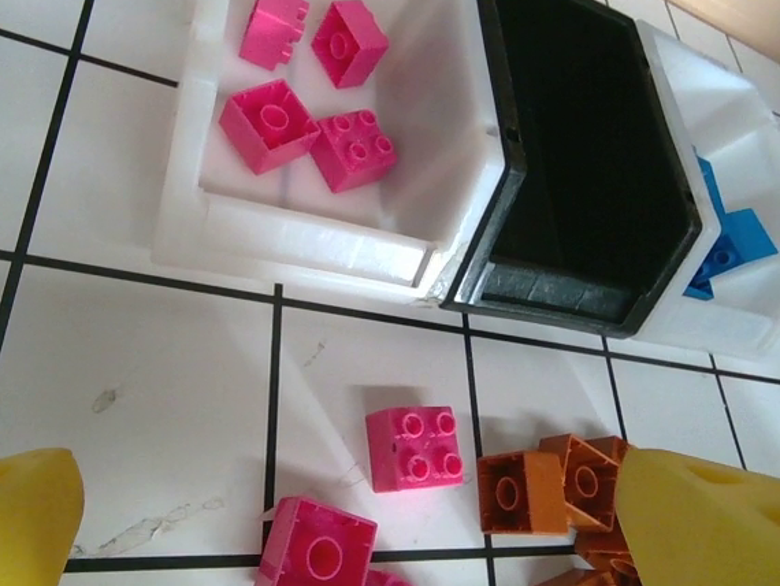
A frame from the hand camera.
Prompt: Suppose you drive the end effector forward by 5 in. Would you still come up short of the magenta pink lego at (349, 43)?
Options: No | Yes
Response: Yes

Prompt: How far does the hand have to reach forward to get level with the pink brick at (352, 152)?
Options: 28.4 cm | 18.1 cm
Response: 18.1 cm

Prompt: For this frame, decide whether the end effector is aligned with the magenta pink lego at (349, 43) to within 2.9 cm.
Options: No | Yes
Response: No

